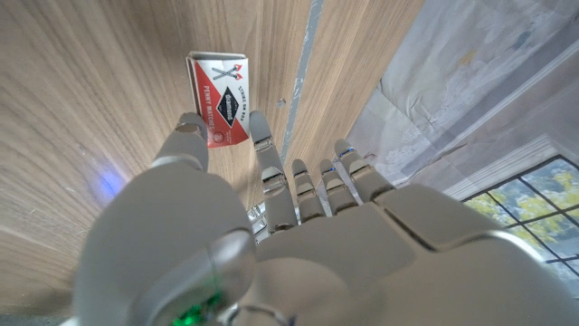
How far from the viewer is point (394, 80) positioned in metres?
0.44

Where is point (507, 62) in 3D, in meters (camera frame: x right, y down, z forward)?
(0.325, -0.142, 0.296)

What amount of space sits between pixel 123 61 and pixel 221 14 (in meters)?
0.09

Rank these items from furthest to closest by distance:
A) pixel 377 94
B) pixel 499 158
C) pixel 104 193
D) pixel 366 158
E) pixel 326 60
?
1. pixel 366 158
2. pixel 377 94
3. pixel 499 158
4. pixel 326 60
5. pixel 104 193

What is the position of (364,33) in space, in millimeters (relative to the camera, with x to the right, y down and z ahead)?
(124, -195, 317)

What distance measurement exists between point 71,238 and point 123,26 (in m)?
0.26

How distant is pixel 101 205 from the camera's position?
248mm

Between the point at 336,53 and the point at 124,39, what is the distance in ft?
0.87

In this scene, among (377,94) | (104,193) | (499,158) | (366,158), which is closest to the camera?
(104,193)

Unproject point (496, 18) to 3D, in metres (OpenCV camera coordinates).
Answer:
(0.304, -0.198, 0.291)

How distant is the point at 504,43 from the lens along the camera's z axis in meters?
0.29

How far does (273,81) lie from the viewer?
0.899ft

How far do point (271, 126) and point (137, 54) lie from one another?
20.6 centimetres

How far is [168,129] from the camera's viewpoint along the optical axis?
0.753ft

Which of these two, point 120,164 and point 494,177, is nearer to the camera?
point 120,164

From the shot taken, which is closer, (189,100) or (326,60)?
(189,100)

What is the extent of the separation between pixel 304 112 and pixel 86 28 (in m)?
0.29

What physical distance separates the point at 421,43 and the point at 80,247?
2.066 ft

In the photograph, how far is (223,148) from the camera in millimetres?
309

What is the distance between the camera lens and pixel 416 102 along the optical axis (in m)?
0.42

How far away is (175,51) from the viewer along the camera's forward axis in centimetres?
17.9

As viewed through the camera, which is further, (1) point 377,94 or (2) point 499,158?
(1) point 377,94

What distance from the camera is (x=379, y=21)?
1.045ft
